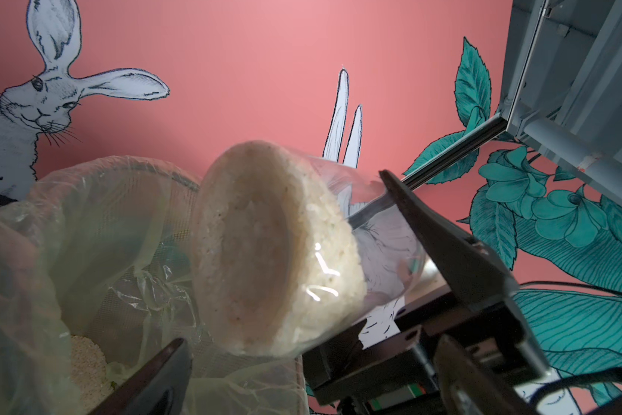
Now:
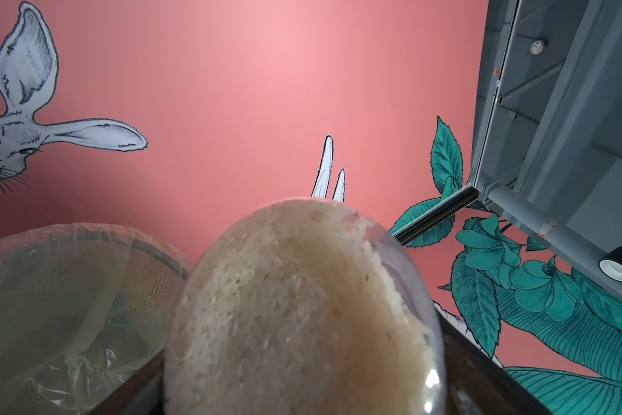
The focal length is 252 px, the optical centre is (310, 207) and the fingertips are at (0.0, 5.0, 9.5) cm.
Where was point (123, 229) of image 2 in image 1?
[163, 163]
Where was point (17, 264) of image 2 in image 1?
[94, 183]
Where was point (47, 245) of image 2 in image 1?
[111, 171]
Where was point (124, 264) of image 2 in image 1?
[168, 193]
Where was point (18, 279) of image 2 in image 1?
[95, 197]
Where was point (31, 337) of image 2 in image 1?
[107, 252]
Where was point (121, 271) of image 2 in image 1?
[166, 199]
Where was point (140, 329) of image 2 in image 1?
[185, 251]
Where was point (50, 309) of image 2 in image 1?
[118, 229]
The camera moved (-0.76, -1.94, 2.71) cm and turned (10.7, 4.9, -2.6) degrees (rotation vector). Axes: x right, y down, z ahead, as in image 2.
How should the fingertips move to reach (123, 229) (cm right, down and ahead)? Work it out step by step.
In image 1: (163, 163)
Lens distortion: small, but non-square pixels can throw off triangulation
Estimated depth ~ 20.5 cm
Right of the camera = (x - centre x) * depth / focal length = (123 - 310) * 20.5 / 252 = -15.2 cm
Down from the camera = (y - centre y) * depth / focal length = (229 - 207) * 20.5 / 252 = 1.8 cm
Offset = (right, down, depth) - fingertips = (-15.2, 1.8, 20.5) - (0.0, 5.0, 9.5) = (-15.2, -3.2, 11.0) cm
Between the fingers? no
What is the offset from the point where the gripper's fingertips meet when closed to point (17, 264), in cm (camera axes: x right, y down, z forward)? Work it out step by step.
In image 1: (94, 183)
Lens distortion: small, but non-square pixels can throw off triangulation
Estimated depth ~ 13.3 cm
Right of the camera ~ -15.5 cm
Down from the camera ~ 2.8 cm
Offset = (right, down, depth) - fingertips = (-15.5, 2.8, 13.3) - (0.0, 5.0, 9.5) = (-15.5, -2.2, 3.8) cm
Between the fingers? no
